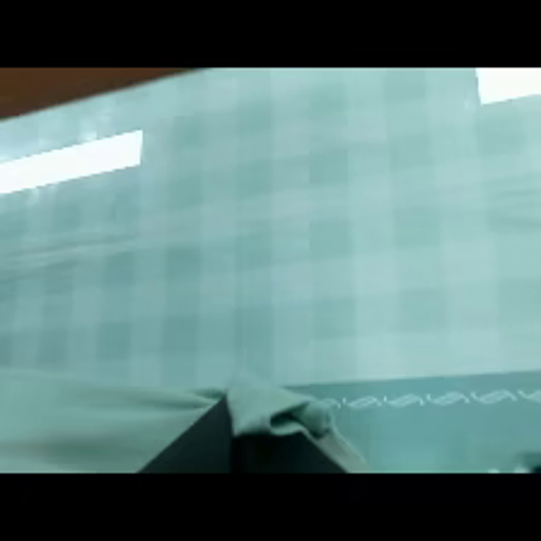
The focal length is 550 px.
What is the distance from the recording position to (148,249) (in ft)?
2.013

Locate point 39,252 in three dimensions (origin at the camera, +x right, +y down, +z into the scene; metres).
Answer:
(-0.234, -0.058, 0.665)

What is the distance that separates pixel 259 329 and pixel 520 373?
229 millimetres

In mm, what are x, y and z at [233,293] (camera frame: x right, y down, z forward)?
(-2, -7, 564)

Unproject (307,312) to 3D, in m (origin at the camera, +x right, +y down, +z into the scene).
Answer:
(0.070, 0.012, 0.531)

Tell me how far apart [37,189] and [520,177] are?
0.541m

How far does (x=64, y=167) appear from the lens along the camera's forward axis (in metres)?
0.689

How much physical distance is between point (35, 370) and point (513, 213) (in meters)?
0.513

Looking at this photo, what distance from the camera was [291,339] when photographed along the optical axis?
0.529m

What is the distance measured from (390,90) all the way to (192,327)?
0.319m

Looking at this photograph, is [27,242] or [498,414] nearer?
[498,414]

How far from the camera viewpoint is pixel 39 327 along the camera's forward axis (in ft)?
2.087

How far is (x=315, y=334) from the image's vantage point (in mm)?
522

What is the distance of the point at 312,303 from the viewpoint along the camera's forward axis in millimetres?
532

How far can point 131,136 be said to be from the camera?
665 millimetres

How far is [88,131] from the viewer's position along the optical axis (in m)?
0.693

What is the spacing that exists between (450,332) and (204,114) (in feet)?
1.202

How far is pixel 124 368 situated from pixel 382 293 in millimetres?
275

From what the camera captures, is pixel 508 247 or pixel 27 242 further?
pixel 27 242

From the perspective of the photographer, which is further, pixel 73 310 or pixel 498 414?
pixel 73 310

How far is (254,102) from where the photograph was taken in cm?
62.3
